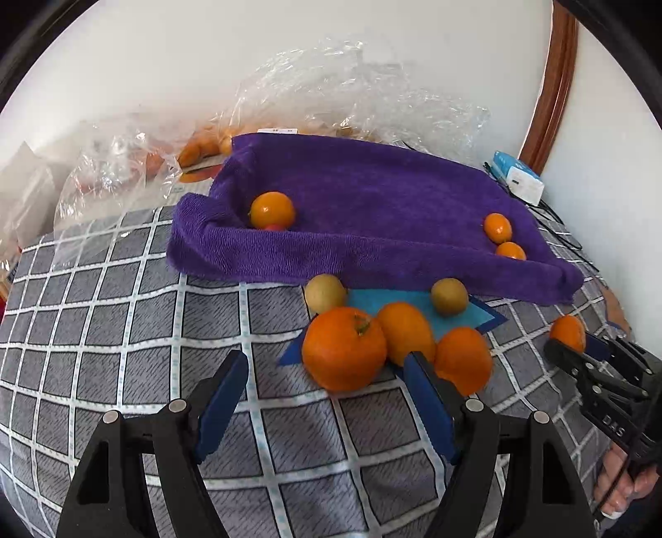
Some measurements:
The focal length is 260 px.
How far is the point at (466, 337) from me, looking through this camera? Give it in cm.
The camera is 12.3 cm from the point at (466, 337).
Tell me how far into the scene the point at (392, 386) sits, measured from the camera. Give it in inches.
About 5.1 in from the camera.
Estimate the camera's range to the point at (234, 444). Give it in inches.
The camera is 3.9 in from the point at (234, 444).
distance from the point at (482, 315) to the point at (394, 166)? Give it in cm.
My estimate is 22.0 cm.
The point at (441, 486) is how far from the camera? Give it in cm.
Roughly 9.0 cm.
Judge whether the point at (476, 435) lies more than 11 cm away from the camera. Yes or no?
No
